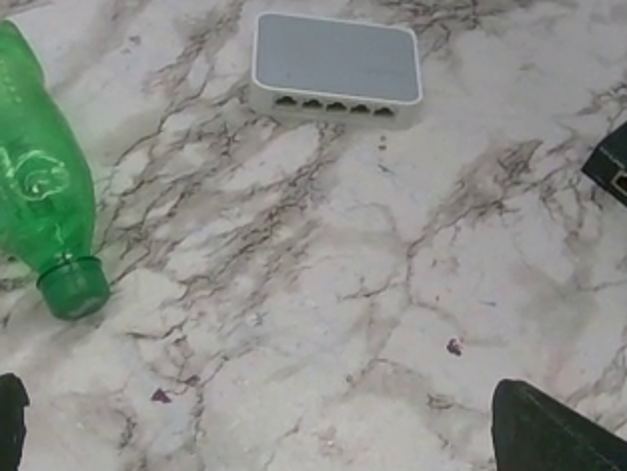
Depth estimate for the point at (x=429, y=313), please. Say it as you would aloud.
Forty-two centimetres
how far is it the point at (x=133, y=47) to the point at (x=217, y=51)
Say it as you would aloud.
Five centimetres
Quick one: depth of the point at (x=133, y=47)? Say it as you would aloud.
Fifty centimetres
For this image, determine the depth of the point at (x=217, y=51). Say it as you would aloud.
Fifty-one centimetres
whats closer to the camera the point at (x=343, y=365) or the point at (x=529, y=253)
The point at (x=343, y=365)
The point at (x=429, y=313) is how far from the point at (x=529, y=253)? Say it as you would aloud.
Eight centimetres
